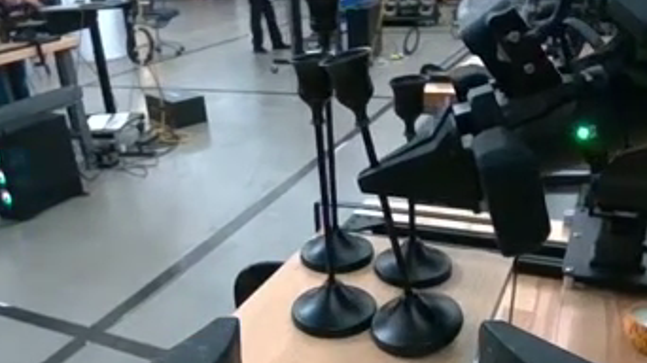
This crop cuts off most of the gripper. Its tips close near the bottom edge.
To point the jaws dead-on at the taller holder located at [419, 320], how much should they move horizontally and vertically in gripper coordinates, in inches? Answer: right 2.9 inches; down 5.9 inches
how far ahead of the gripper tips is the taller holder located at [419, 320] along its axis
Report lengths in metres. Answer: about 0.318 metres
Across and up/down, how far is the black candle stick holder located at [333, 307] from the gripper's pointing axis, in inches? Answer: right 0.4 inches; down 6.0 inches
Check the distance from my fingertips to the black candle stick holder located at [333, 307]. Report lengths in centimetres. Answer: about 38.0 centimetres
